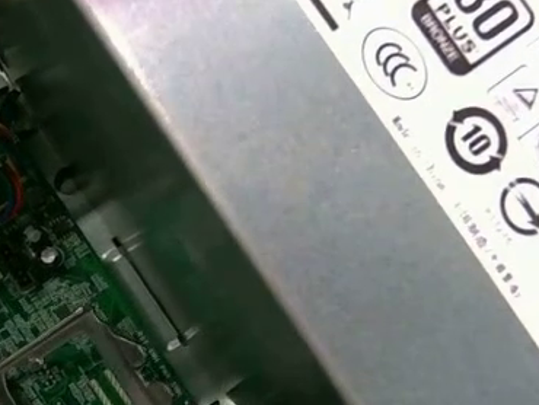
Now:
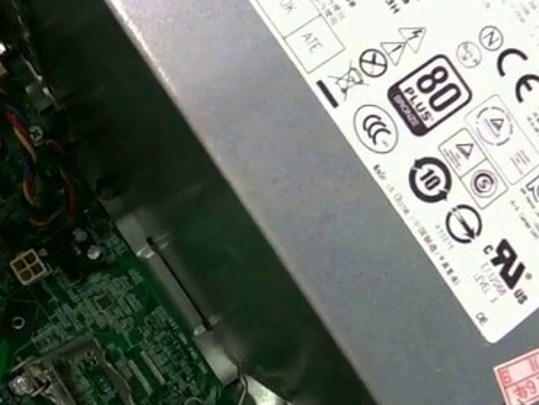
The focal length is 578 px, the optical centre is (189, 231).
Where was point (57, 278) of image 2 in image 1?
[8, 286]
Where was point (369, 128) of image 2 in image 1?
[385, 63]
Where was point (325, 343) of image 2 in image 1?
[319, 384]
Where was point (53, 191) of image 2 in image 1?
[1, 184]
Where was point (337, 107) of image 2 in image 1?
[336, 29]
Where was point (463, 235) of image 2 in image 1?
[526, 223]
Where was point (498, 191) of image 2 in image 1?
out of view
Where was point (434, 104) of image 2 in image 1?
[480, 29]
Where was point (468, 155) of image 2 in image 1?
[530, 104]
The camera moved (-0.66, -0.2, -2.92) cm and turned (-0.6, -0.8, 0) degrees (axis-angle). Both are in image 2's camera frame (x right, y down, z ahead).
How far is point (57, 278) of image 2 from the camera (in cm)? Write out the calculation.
In image 1: (8, 286)
Lens distortion: small
Corrected for the turn = (8, 286) rotated by (0.6, 0.8, 0) degrees = (17, 280)
Shift in x = 17 − 57 = -40 px
Pixels from centre = 17 − 189 = -172 px
Depth = (focal length × move right − pixels from centre × move ahead) ÷ shift = (578 × (-0.66) − (-172) × (-2.92)) ÷ (-40) = (-381.48 − 502.24) ÷ (-40) = -883.72 ÷ (-40) = 22.1 cm
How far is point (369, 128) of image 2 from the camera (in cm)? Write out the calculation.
In image 1: (385, 63)
Lens distortion: small
Corrected for the turn = (385, 63) rotated by (0.6, 0.8, 0) degrees = (395, 56)
Shift in y = 56 − 128 = -72 px
Pixels from centre = 56 − 231 = -175 px
Depth = (focal length × move down − pixels from centre × move ahead) ÷ shift = (578 × (-0.2) − (-175) × (-2.92)) ÷ (-72) = (-115.6 − 511) ÷ (-72) = -626.6 ÷ (-72) = 8.7 cm
